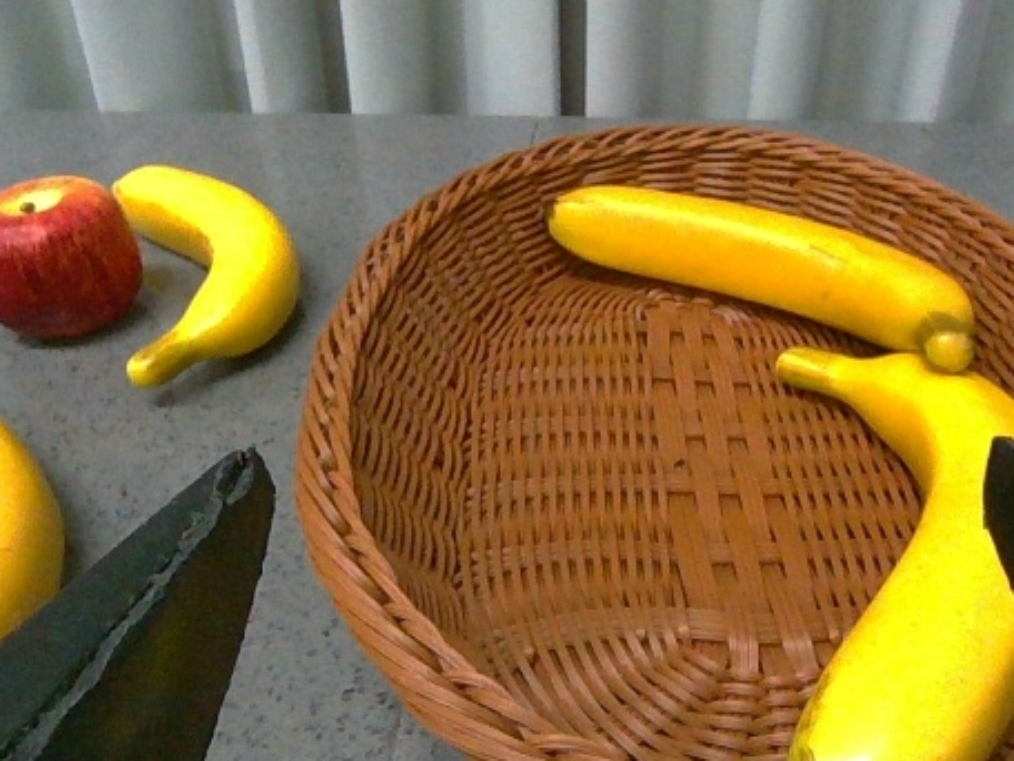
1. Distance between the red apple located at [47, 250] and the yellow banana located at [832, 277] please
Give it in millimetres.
Estimated: 317 mm.
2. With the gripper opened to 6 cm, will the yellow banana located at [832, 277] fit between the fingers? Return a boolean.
True
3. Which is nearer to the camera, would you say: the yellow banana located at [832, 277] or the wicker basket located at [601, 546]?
That would be the wicker basket.
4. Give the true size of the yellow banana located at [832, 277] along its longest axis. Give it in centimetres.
17.3 cm or so.
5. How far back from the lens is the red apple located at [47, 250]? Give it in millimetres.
About 363 mm from the camera.
